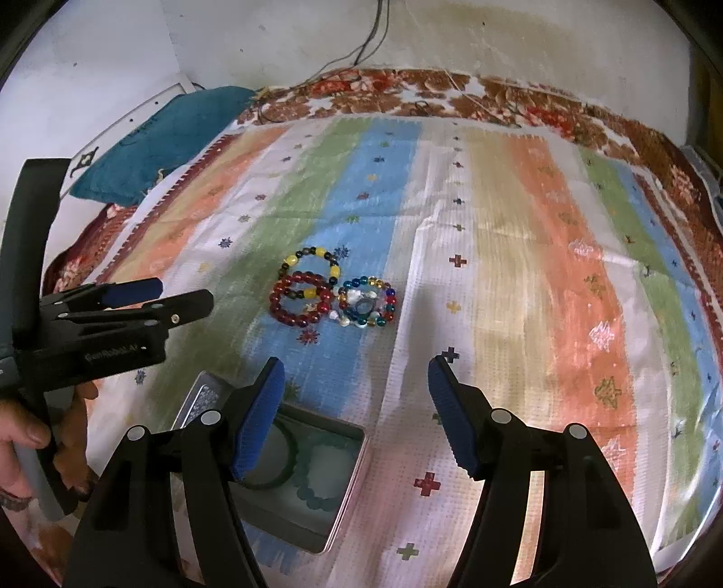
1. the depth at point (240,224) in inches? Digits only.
15.9
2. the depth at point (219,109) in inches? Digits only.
26.8
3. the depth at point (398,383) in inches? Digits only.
9.3
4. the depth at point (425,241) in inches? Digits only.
12.8
